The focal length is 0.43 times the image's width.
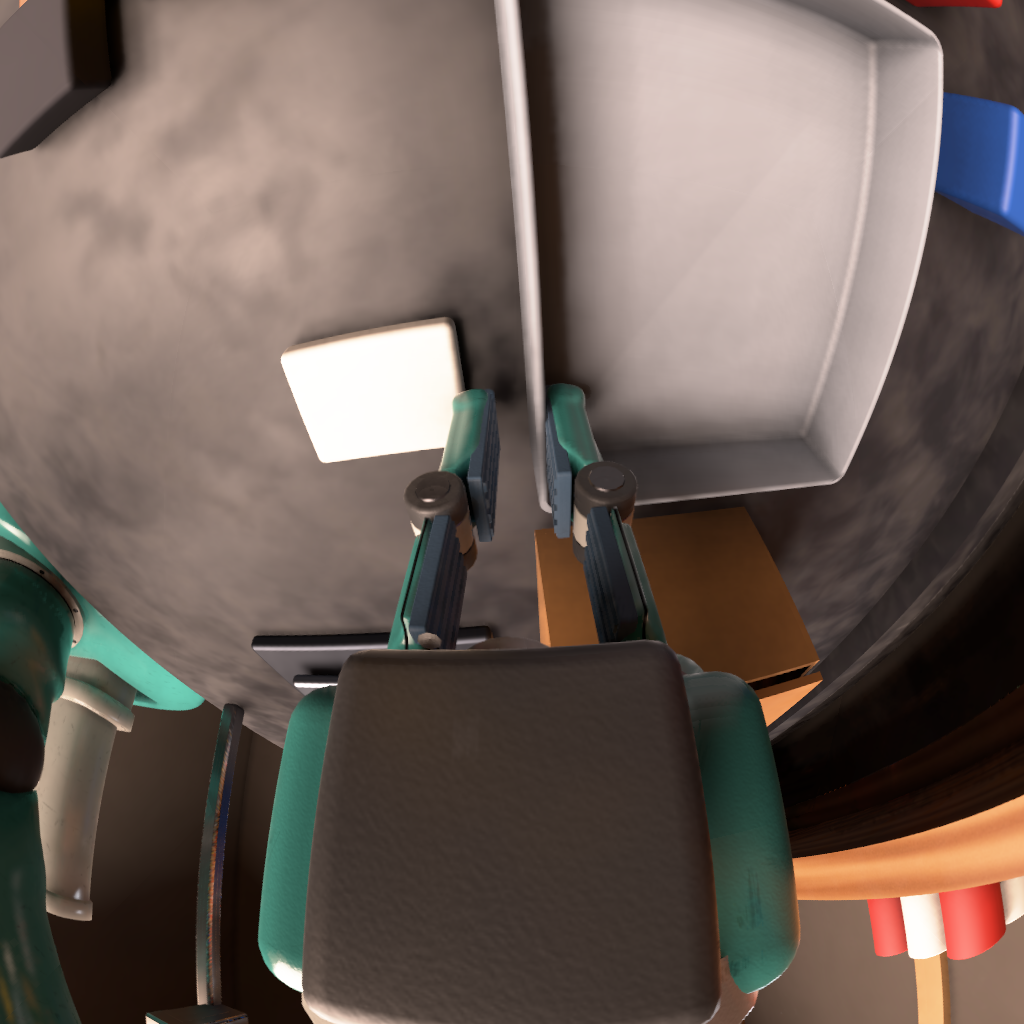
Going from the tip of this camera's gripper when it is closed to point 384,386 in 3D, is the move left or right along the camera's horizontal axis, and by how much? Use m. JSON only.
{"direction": "left", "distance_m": 0.045}

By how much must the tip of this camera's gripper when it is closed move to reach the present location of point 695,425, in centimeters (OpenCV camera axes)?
(7.1, -1.4, 3.1)

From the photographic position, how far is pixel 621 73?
76 mm

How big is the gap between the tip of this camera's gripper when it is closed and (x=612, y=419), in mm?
47

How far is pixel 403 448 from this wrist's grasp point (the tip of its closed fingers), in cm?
4.8

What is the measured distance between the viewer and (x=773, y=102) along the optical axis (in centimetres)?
7.6

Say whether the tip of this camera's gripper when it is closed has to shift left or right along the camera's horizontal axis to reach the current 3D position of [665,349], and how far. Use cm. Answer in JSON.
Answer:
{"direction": "right", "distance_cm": 5.1}

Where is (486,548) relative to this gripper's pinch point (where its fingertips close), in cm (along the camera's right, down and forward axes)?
(-1.5, 3.9, 8.1)

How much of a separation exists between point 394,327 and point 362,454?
0.050 m

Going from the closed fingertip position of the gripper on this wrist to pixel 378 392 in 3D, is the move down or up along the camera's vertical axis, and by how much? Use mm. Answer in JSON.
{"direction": "up", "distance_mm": 19}

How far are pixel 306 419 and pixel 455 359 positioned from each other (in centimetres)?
5.8

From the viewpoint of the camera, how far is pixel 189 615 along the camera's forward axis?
0.249m

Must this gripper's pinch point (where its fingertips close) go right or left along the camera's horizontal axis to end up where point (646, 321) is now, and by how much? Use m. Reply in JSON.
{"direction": "right", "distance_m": 0.042}

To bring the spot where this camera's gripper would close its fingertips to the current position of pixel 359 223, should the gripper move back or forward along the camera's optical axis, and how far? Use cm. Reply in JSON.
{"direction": "back", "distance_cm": 2.7}

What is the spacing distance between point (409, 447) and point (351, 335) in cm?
4.6

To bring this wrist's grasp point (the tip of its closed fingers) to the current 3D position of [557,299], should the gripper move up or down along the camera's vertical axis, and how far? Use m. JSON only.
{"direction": "up", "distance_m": 0.046}

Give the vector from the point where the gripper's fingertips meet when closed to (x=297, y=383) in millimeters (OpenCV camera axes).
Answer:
(-75, -23, -1)

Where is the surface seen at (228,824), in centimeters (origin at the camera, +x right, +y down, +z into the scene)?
(-158.8, 175.1, 168.2)

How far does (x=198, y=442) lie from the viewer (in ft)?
0.510

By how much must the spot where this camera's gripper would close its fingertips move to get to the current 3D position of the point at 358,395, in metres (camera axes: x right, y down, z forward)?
(-0.054, -0.018, 0.005)
